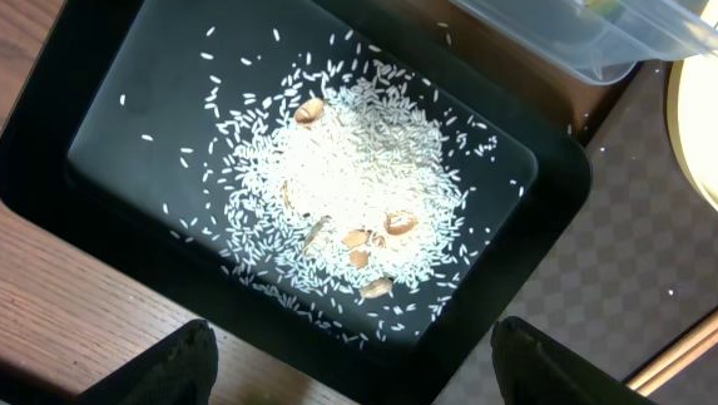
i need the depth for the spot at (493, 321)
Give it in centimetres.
It's roughly 23.0 cm from the lens.
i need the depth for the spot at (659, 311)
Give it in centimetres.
It's roughly 27.2 cm from the lens.
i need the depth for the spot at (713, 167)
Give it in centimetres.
It's roughly 25.2 cm from the lens.
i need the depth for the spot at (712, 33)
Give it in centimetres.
It's roughly 13.6 cm from the lens.
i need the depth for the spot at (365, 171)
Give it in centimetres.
It's roughly 24.2 cm from the lens.
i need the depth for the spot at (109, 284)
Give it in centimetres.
It's roughly 25.8 cm from the lens.
